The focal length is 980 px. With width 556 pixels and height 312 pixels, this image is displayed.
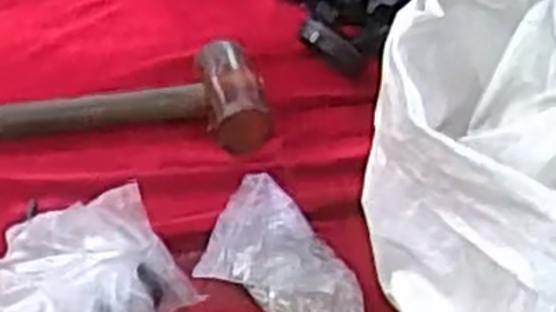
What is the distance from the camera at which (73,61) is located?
0.931 meters

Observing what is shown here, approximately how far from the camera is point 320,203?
2.682ft

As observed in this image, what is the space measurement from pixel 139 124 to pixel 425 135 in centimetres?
28.4

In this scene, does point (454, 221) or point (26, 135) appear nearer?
point (454, 221)

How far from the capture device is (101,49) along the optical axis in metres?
0.943

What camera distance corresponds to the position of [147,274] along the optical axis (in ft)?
2.129

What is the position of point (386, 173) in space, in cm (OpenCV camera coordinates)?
(7.5, 1.2, 68.7)

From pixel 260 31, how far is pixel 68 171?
0.895ft

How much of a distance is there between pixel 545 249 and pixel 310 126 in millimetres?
314

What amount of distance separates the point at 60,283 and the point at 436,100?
0.335 metres

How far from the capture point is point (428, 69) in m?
0.792

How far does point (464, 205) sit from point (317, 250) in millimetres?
134

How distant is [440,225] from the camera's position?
0.685 metres

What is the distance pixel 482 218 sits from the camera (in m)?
0.634

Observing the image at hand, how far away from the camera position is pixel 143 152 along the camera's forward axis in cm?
81.9

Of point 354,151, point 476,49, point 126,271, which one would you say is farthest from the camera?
point 354,151

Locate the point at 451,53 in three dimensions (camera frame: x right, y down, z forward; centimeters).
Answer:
(13.6, -8.1, 78.5)

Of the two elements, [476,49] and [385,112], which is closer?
[385,112]

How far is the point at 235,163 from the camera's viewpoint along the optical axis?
833 millimetres

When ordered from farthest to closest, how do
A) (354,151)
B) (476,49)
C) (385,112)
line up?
(354,151) → (476,49) → (385,112)

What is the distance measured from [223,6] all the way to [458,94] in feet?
1.027

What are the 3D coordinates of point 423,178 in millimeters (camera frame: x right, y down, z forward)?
(94, 15, 647)
